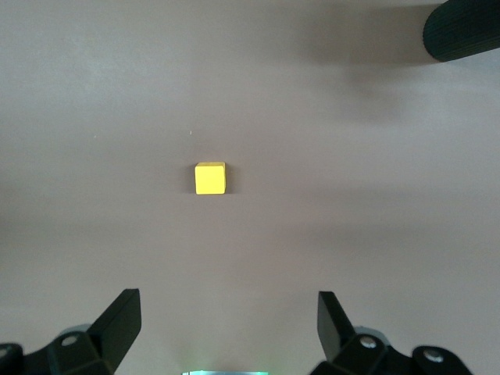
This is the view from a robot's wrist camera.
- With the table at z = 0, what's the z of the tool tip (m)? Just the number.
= 0.413
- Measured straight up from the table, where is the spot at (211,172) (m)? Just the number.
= 0.045
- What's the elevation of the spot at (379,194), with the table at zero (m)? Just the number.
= 0.000
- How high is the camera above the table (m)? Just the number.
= 0.559
